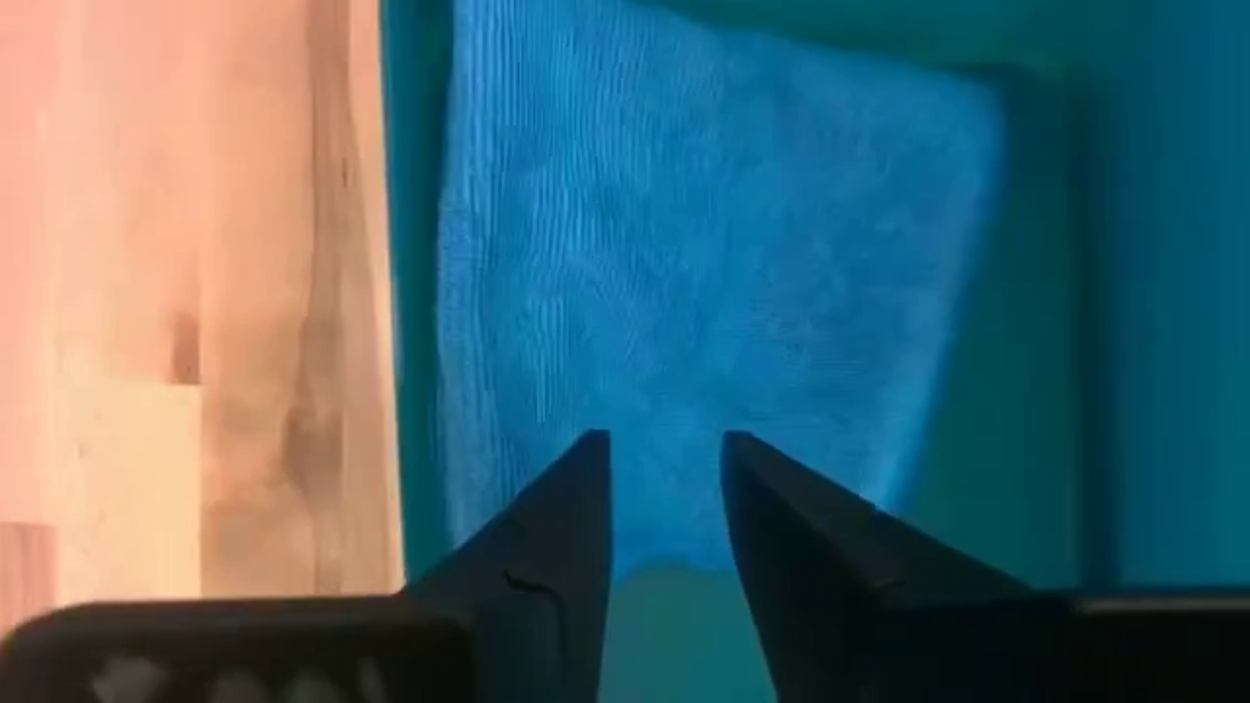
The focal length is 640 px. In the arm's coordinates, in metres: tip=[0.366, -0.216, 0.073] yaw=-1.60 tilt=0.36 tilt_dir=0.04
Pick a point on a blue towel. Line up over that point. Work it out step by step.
Blue towel: pixel (723, 186)
Where the gripper would land: (665, 416)
Error right in the image ≈ 0.015 m
Error up in the image ≈ 0.064 m
Image right, in the arm's axes = (cos(yaw), sin(yaw)) = (cos(-1.60), sin(-1.60)) = (-0.029, -1.000)
Image up, in the arm's axes = (-sin(yaw), cos(yaw)) = (1.000, -0.029)
Move = error right · image right + error up · image up = 0.015 · (-0.029, -1.000) + 0.064 · (1.000, -0.029) = (0.064, -0.017) m
Target = tip + move = (0.366, -0.216) + (0.064, -0.017) = (0.430, -0.233) m
Length of the move = √(0.064² + (-0.017)²) = 0.066 m
Lined up already (within 0.02 m)? 0.066 ≥ 0.02, so no
